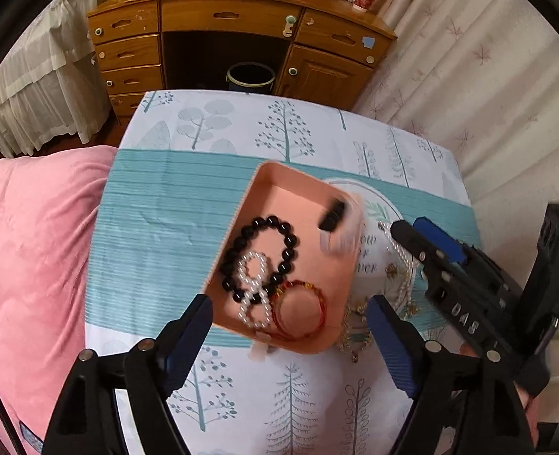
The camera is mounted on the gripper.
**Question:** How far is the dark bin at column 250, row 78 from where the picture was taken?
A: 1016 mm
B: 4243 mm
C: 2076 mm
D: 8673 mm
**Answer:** A

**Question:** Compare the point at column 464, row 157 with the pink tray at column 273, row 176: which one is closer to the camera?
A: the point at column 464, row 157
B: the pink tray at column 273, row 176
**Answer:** B

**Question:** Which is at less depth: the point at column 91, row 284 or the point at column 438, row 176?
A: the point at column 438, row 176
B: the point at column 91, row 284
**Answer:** B

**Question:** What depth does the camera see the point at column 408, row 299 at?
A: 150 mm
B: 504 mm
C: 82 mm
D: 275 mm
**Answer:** D

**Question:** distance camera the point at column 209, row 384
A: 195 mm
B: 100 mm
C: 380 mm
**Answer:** A

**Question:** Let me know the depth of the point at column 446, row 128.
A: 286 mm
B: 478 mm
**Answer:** B

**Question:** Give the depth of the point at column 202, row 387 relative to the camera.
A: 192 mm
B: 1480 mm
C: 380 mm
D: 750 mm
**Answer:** A

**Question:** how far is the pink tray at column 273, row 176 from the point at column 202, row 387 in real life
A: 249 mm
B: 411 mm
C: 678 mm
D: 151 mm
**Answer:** A

